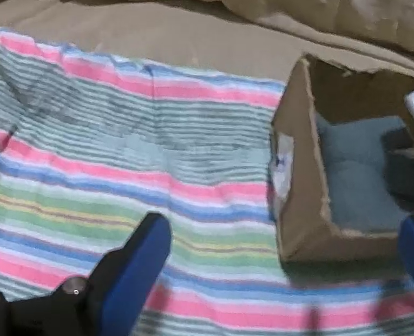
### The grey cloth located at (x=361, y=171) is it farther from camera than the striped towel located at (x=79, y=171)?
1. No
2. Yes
1. No

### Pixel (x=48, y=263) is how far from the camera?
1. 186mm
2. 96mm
1. 186mm

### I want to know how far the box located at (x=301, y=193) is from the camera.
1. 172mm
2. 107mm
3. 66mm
1. 172mm

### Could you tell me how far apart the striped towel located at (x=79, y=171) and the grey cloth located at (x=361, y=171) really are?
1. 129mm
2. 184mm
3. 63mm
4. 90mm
2. 184mm

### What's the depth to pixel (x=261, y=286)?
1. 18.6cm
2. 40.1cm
1. 18.6cm

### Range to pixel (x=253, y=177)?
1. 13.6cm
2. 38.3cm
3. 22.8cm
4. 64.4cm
3. 22.8cm

